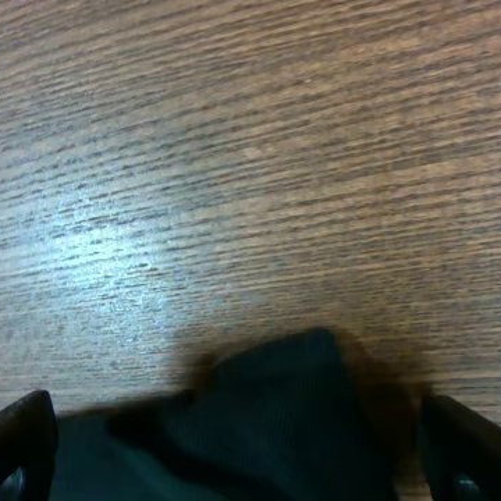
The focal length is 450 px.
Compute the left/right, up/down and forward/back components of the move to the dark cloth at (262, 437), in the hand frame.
right 0.4 cm; down 1.1 cm; forward 0.5 cm
